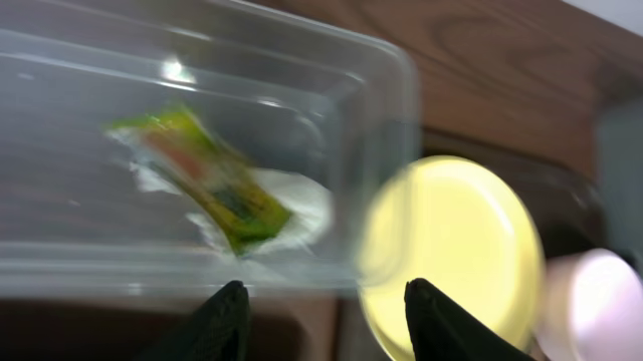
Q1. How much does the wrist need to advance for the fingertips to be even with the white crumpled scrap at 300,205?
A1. Approximately 0.116m.

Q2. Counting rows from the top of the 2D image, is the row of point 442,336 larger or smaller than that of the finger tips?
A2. The row number is larger for point 442,336.

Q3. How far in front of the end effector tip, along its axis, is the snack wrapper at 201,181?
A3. Roughly 0.104m.

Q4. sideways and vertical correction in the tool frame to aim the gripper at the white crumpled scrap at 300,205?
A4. It's 0.015m left and 0.037m down.

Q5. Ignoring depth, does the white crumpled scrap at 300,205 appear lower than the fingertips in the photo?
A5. No.

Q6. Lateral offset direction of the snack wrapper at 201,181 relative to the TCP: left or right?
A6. Pretty sure it's left.

